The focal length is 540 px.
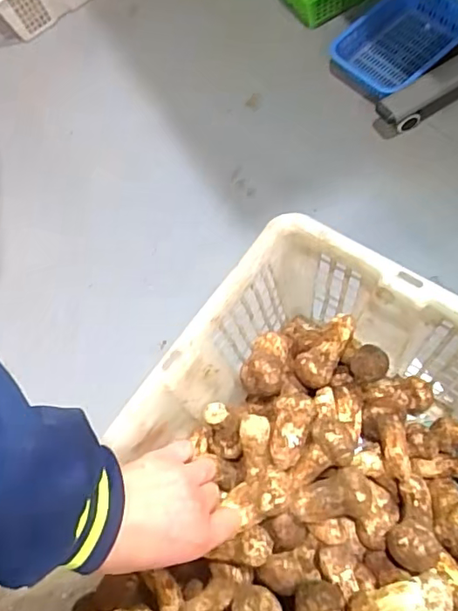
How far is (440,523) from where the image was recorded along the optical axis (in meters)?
0.43

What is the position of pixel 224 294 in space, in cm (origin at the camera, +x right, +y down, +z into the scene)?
(-0.4, -0.9, 41.9)

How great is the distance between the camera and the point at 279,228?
0.43 m

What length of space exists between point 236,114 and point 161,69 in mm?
285

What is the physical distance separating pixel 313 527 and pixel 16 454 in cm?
27.4

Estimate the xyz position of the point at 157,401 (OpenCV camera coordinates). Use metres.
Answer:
(-0.055, 0.073, 0.414)

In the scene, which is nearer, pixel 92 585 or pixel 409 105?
pixel 92 585

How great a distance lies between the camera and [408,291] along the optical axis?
40.3 centimetres

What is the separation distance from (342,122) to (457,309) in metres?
0.87

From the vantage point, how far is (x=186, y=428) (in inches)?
19.03

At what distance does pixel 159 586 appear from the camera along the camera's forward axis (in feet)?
1.52

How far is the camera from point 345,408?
49.2 cm

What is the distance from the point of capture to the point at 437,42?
1142 mm

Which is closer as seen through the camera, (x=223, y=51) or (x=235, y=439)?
(x=235, y=439)

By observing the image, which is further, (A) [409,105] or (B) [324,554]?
(A) [409,105]

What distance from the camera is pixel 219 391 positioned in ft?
1.59

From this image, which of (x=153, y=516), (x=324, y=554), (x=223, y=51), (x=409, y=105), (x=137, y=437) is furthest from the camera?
(x=223, y=51)

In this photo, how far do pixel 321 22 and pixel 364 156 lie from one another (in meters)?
0.40

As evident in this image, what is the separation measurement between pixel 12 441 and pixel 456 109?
109.2 cm

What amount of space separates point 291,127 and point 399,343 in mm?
844

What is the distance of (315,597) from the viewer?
0.43 metres

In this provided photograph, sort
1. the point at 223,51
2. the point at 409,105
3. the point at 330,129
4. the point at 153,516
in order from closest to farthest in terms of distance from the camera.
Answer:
the point at 153,516, the point at 409,105, the point at 330,129, the point at 223,51

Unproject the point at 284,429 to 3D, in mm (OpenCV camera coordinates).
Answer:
(46, 104, 459)
